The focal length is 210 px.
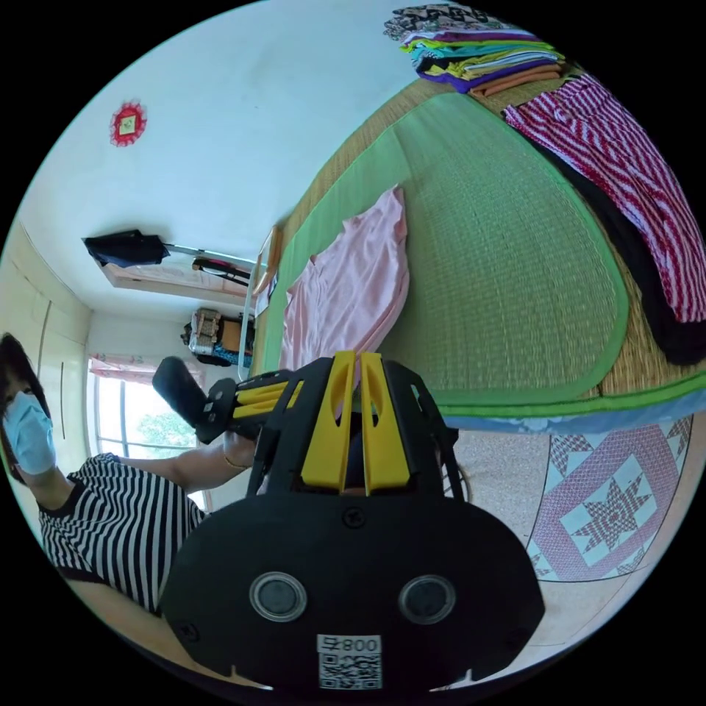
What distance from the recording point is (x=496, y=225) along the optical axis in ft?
0.847

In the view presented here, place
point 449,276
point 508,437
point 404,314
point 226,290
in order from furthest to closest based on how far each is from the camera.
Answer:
point 226,290
point 508,437
point 404,314
point 449,276

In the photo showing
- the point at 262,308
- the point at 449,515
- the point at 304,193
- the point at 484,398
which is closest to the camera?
the point at 449,515

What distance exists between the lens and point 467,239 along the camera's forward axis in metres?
0.305

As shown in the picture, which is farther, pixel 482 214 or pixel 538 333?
pixel 482 214

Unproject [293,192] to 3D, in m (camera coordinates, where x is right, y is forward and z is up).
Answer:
(-0.461, 1.160, 1.205)

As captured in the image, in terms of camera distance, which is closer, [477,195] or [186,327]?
[477,195]

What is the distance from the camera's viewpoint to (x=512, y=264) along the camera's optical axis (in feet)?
0.792

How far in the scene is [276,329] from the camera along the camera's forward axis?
1.216 metres

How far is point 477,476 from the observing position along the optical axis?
87.2cm

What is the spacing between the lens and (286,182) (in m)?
1.058

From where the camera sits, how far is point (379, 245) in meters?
0.501

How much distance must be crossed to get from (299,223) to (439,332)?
1.265 meters

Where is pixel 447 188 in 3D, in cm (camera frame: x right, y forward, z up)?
(19.8, 33.4, 37.4)

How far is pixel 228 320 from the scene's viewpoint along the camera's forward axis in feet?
11.130

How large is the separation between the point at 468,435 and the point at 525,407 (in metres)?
0.878

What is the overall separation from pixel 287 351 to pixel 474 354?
82.7 cm

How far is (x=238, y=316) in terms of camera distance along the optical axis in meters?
3.411

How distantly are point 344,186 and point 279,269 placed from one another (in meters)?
0.850

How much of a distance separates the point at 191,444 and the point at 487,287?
5211mm

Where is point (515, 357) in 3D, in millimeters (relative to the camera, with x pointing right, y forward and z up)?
(218, 236, 4)

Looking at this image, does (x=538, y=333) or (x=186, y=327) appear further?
(x=186, y=327)

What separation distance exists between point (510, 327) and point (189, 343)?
4196 mm
